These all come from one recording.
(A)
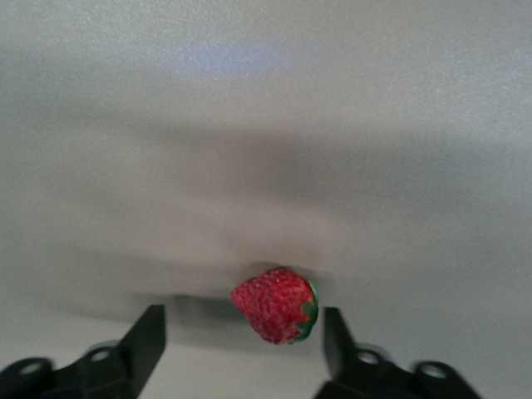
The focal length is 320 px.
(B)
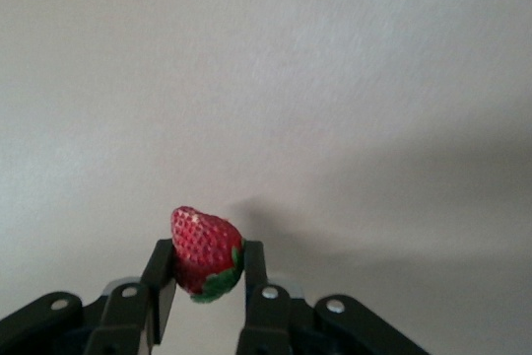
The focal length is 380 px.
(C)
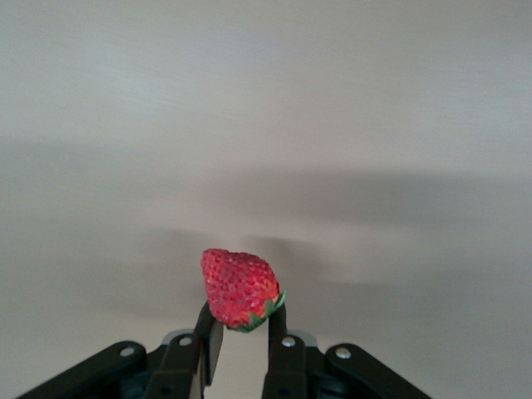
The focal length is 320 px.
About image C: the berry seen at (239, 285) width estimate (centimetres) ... 3.1
